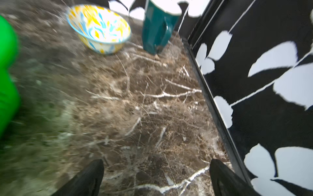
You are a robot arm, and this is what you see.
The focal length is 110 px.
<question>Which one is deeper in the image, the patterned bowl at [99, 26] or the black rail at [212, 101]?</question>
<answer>black rail</answer>
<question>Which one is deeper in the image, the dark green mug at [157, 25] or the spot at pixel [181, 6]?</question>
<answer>spot at pixel [181, 6]</answer>
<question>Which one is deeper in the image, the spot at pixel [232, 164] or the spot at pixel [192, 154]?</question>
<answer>spot at pixel [232, 164]</answer>
